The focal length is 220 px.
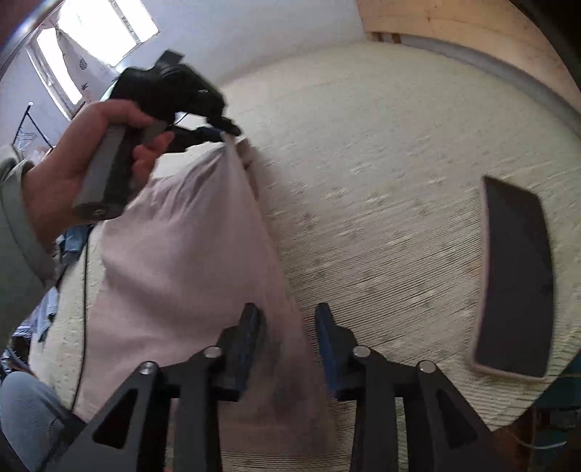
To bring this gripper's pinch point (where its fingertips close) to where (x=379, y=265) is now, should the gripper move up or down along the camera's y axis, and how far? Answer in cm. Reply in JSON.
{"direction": "up", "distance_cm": 2.6}

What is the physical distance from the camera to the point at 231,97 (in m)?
0.60

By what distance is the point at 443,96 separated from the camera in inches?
10.40

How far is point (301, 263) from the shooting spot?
18.5 cm

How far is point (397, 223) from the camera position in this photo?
0.17 metres

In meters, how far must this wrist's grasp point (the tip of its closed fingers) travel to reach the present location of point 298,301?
0.04

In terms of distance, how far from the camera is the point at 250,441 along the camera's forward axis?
0.360ft

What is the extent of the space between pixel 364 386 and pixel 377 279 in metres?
0.10

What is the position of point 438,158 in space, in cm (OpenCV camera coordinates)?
(17.2, -10.5, 19.4)

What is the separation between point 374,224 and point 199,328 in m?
0.17

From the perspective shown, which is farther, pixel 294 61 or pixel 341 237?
pixel 294 61

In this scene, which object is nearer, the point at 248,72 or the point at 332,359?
the point at 332,359

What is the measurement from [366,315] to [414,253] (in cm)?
6.2

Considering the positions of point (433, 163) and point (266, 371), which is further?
point (433, 163)

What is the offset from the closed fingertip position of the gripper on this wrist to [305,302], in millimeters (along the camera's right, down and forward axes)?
(13, 3, 37)

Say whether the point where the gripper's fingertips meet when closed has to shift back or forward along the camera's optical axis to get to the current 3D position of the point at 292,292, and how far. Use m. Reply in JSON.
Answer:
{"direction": "forward", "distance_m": 0.044}

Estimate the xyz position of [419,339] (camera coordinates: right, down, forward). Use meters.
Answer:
(0.088, 0.058, 0.121)

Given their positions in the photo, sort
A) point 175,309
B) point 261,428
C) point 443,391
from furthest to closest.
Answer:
point 175,309 → point 261,428 → point 443,391

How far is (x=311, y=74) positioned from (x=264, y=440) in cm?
75.6

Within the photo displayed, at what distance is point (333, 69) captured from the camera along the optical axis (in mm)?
482

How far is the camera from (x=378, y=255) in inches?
6.49

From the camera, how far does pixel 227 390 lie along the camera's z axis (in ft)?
0.21

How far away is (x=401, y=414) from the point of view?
94mm

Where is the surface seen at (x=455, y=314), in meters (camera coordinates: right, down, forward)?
(0.116, 0.044, 0.117)

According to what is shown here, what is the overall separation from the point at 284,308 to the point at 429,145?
0.825 feet

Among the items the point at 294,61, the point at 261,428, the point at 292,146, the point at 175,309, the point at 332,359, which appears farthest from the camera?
the point at 294,61
